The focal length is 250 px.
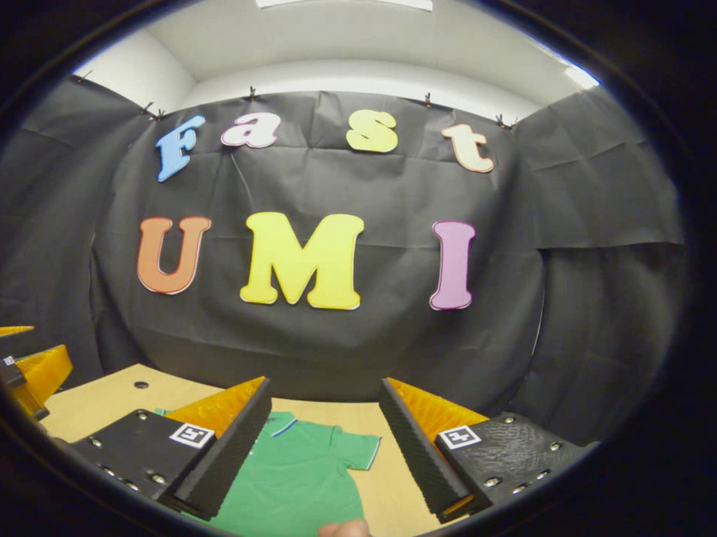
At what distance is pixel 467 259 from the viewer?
72.6 cm

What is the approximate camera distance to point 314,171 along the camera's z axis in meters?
0.736

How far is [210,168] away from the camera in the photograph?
657 mm

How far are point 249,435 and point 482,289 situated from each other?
80.0cm

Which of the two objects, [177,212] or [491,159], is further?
[491,159]

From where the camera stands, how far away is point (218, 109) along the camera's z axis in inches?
27.07

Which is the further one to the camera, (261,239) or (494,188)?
(494,188)

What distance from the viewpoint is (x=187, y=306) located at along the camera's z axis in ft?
1.956

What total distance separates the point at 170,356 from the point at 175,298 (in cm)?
23.5

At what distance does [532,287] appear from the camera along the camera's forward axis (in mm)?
758

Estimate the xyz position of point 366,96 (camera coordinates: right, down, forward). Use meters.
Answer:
(0.072, -0.884, 0.818)

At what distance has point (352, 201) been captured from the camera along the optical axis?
0.733 m

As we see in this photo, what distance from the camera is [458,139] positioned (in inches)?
32.95

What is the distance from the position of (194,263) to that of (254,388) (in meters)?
0.676

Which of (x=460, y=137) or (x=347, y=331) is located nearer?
(x=347, y=331)

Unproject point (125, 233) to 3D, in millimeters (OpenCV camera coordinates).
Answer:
(-805, -151, 527)

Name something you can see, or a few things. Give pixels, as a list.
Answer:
- shirt (295, 477)

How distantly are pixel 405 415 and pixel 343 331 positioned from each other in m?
0.585
